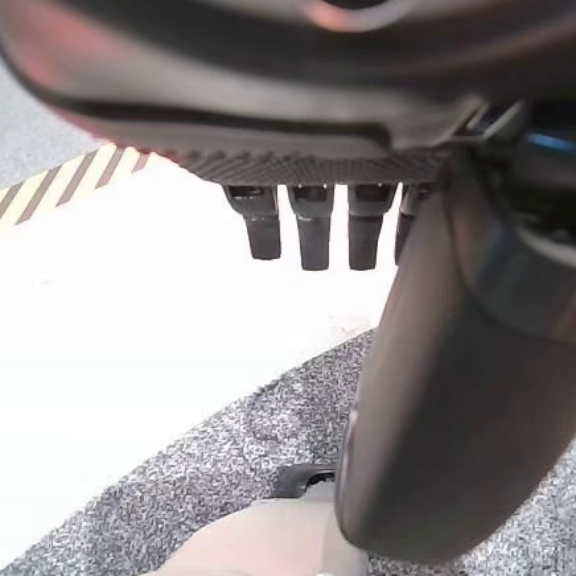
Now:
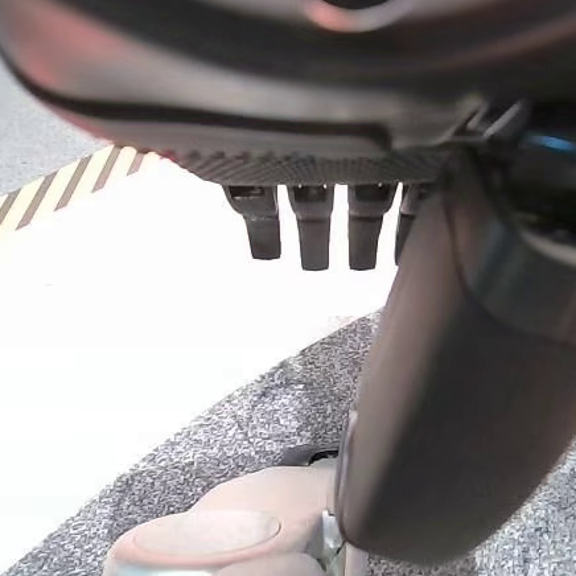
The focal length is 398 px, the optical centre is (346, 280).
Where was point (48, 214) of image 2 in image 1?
[49, 209]
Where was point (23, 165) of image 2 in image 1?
[26, 158]
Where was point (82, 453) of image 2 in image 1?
[70, 462]
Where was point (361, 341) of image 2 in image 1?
[366, 355]
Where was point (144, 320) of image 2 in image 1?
[141, 324]
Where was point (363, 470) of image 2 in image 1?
on the gripper
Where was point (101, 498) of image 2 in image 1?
[87, 510]
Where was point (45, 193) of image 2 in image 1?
[48, 187]
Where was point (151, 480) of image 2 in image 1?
[140, 494]
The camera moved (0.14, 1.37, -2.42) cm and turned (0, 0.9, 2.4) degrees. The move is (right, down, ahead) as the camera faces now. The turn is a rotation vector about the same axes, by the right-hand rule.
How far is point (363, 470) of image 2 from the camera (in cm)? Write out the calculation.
In image 1: it moves with the camera, so can't triangulate
Depth ~ 6.9 cm
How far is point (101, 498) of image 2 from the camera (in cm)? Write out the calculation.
In image 1: (87, 510)
Lens distortion: small
With the camera's turn undone = (87, 510) rotated by (0, -0.9, -2.4) degrees = (88, 523)
Disparity in y = 523 - 498 = 25 px
Pixels from centre = 523 - 280 = 243 px
Depth = (focal length * move down - pixels from centre * move ahead) / disparity = (398 * 1.37 - 243 * (-2.42)) / 25 = (545.26 - (-588.06)) / 25 = 1133.32 / 25 = 45.3 cm
